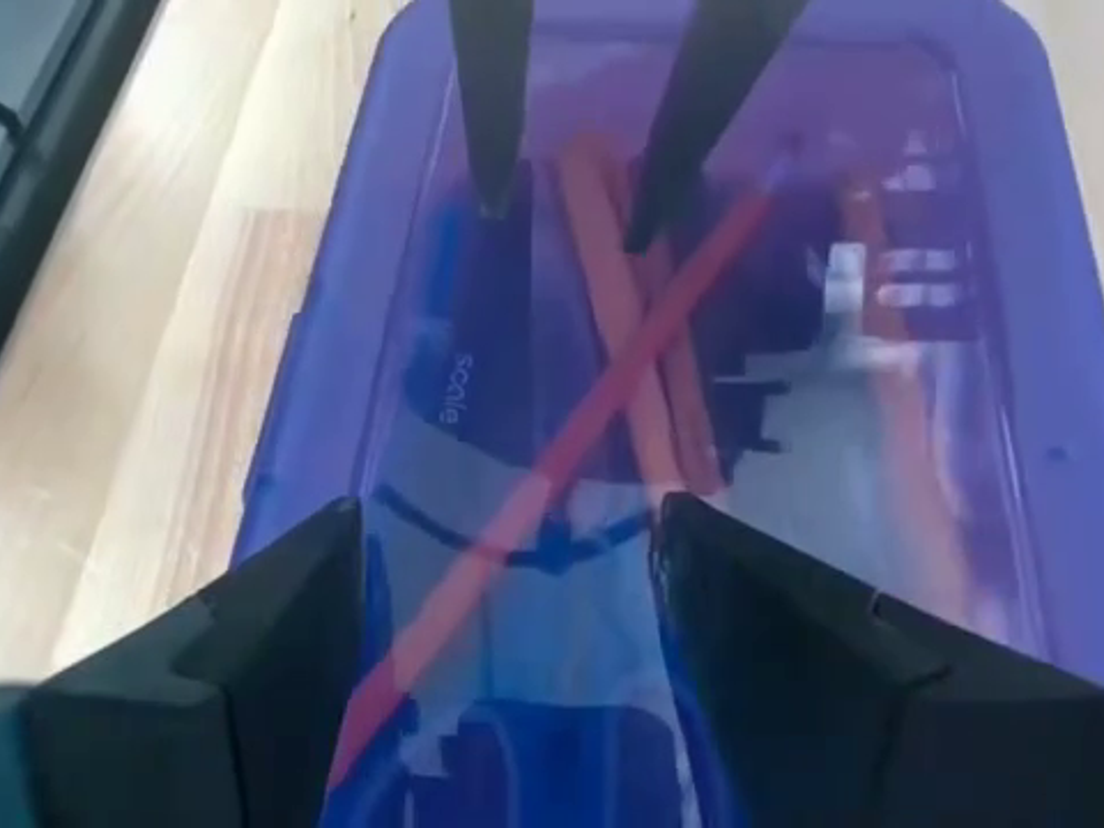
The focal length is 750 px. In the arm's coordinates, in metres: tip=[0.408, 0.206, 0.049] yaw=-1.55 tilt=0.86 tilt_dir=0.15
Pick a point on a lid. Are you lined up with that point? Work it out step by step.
Lid: pixel (1013, 346)
Spot straight below the gripper: (540, 612)
Gap right in the picture ≈ 0.107 m
Gap up in the picture ≈ 0.056 m
Picture right, in the arm's axes = (cos(yaw), sin(yaw)) = (cos(-1.55), sin(-1.55)) = (0.021, -1.000)
Picture up, in the arm's axes = (-sin(yaw), cos(yaw)) = (1.000, 0.021)
Move = gap right * picture right + gap up * picture up = 0.107 * (0.021, -1.000) + 0.056 * (1.000, 0.021) = (0.058, -0.106) m
Target = tip + move = (0.408, 0.206) + (0.058, -0.106) = (0.466, 0.100) m
Length of the move = sqrt(0.058^2 + (-0.106)^2) = 0.121 m
Lined up (within 0.02 m)? 0.121 >= 0.02, so no
